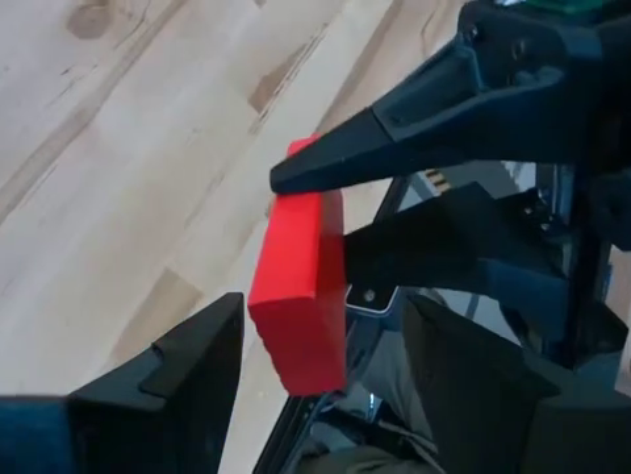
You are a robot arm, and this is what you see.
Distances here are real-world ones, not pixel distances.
(1) Can you measure the point at (347, 312) to the point at (342, 140)?
Solution: Just about 23.4 centimetres.
(2) Let me know whether the point at (342, 140) is farther from the camera than 9 centimetres. True or false?
Solution: true
(3) Which of these two is further from the camera: the point at (308, 219), the point at (347, 312)?
Solution: The point at (347, 312) is the more distant one.
(4) What depth does the camera see the point at (12, 80) at?
Solution: That's 20.7 centimetres.
(5) What is the true 3D distance from the point at (99, 304) to the point at (308, 219)?
Solution: Straight line: 17.8 centimetres.
